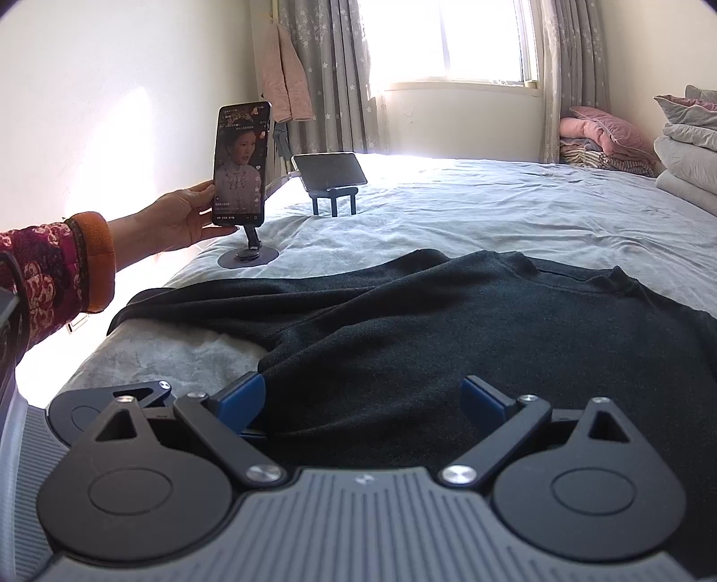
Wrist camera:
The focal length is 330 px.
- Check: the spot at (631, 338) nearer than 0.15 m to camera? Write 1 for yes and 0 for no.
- 0
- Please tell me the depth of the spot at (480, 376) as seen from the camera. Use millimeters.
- 207 mm
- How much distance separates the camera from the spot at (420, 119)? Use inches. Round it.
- 81 in
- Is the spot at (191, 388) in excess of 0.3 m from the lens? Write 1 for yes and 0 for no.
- 0
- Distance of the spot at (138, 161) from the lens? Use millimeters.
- 945 mm
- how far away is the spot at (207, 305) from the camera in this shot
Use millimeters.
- 273 mm
